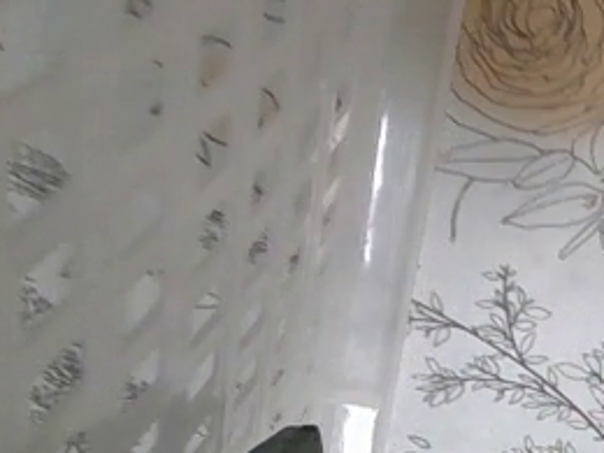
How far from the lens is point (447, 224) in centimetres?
17.4

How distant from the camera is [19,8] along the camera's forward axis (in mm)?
144

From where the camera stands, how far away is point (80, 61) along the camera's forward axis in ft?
0.486

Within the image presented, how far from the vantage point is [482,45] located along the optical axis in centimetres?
15.7

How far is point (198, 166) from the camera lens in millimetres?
156

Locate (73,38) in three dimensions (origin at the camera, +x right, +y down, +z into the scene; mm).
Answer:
(-30, -25, 147)

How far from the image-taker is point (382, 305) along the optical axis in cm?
18.5

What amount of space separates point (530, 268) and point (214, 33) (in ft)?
0.223

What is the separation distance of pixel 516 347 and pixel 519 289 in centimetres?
1.3

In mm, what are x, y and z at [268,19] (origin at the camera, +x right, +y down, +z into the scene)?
(-4, -29, 149)

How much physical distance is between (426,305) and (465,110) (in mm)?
40

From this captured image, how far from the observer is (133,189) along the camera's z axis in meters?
0.157

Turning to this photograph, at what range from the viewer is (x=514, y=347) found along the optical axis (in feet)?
0.608

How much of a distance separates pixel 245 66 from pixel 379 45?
22mm

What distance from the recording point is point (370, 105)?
0.165m

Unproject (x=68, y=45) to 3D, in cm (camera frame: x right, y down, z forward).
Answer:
(-3.0, -2.4, 14.7)
